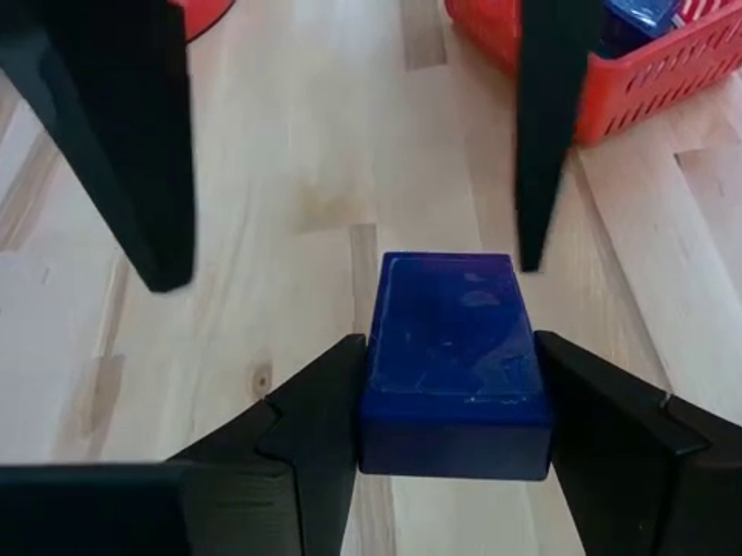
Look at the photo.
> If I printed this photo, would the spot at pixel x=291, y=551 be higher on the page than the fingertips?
No.
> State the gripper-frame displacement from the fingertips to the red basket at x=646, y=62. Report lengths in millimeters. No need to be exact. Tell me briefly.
Estimate: 75 mm right, 64 mm up and 102 mm forward.
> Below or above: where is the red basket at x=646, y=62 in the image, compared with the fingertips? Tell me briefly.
The red basket at x=646, y=62 appears above the fingertips in the image.
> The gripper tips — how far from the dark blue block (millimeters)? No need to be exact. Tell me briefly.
12 mm away.
